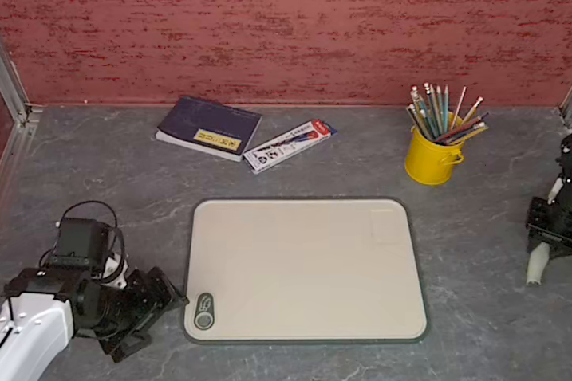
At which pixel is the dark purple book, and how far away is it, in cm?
(202, 127), 118.2 cm
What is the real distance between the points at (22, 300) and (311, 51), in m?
0.755
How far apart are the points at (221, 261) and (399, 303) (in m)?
0.305
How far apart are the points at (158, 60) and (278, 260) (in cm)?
48.1
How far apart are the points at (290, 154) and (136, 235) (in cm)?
33.7
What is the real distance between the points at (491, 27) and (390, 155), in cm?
31.1
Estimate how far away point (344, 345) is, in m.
0.913
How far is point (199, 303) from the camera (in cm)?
93.8
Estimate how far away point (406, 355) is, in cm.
89.8
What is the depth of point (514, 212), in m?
1.079
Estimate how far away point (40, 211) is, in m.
1.066
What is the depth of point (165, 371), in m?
0.881
